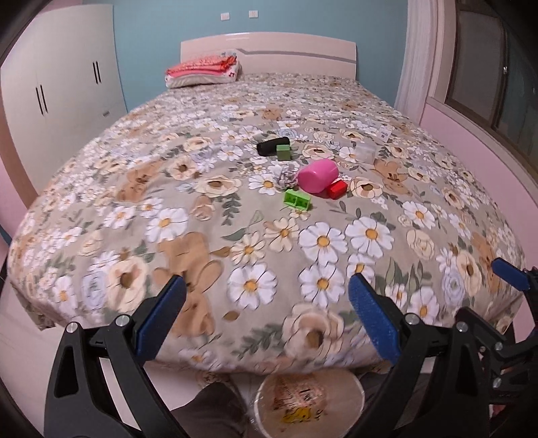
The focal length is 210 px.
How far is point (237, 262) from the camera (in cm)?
27.2
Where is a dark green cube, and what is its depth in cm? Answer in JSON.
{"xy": [283, 152], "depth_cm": 45.2}
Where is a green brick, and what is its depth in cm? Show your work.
Pixel: (297, 200)
Edge pixels: (284, 196), (309, 203)
Apparent size = √((309 - 284)² + (203 - 196)²) = 26 px
Physical size ≈ 4.4 cm
Depth = focal length × physical size / apparent size = 210 × 4.4 / 26 = 35.5 cm
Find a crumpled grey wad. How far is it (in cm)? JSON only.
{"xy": [286, 177], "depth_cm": 37.0}
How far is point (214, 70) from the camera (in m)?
1.292
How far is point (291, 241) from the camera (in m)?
0.290
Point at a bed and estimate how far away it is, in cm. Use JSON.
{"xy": [101, 189], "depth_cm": 40.5}
